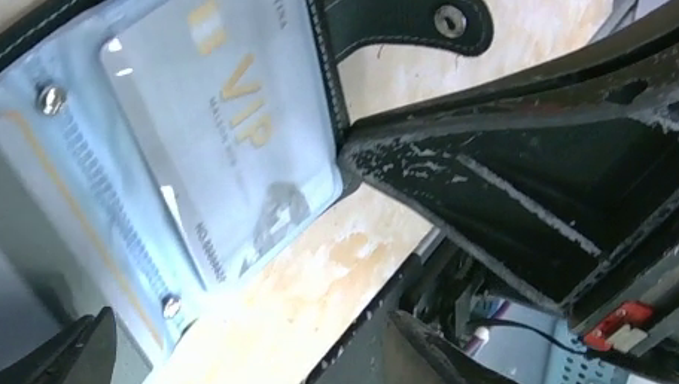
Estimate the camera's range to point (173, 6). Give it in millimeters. roughly 140 millimeters
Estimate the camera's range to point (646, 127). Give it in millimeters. roughly 172 millimeters
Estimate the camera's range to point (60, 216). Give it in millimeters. roughly 132 millimeters
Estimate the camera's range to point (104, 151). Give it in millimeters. roughly 137 millimeters
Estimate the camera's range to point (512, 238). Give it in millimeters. roughly 203 millimeters
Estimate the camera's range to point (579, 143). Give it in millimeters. roughly 181 millimeters
